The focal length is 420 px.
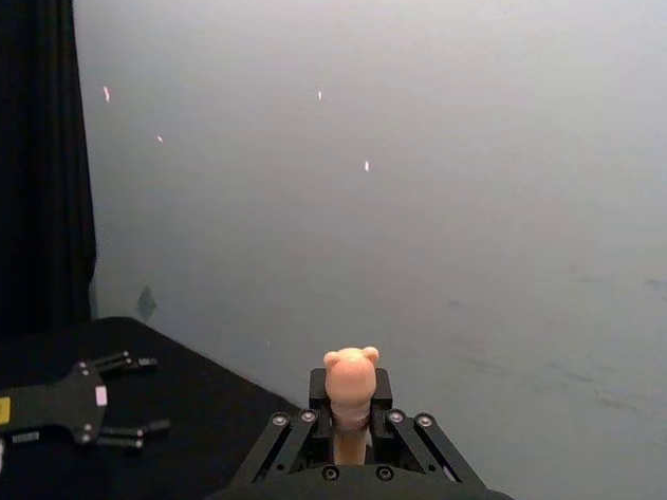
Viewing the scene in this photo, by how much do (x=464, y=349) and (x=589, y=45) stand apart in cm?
31.7

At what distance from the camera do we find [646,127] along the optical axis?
0.346 m

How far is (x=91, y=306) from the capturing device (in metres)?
0.973

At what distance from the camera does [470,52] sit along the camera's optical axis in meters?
0.418

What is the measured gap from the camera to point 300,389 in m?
0.618

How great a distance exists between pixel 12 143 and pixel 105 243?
0.257 m

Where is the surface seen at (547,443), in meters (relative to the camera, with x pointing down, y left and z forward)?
(0.199, -0.220, 0.427)

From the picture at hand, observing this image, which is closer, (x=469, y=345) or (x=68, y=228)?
(x=469, y=345)

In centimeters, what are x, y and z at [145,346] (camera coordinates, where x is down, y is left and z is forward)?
(17.4, 34.0, 74.6)

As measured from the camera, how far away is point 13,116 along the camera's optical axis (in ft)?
2.630

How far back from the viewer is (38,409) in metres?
0.348

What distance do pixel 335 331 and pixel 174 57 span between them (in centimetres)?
52.0

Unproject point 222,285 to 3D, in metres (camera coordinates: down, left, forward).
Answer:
(0.060, 0.185, 0.691)

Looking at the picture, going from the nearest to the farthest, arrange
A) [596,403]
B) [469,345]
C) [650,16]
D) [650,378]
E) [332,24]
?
[650,16] < [650,378] < [596,403] < [469,345] < [332,24]

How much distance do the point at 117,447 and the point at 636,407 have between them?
46.4 centimetres

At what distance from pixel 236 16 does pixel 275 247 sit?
341 millimetres

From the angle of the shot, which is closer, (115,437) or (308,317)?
(115,437)

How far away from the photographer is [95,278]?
943mm

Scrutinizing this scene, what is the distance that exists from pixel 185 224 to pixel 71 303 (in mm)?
404

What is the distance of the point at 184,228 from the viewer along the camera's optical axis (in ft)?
2.390

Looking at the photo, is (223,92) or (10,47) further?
(10,47)

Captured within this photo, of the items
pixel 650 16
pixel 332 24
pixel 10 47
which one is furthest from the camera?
pixel 10 47

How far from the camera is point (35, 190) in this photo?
853 mm
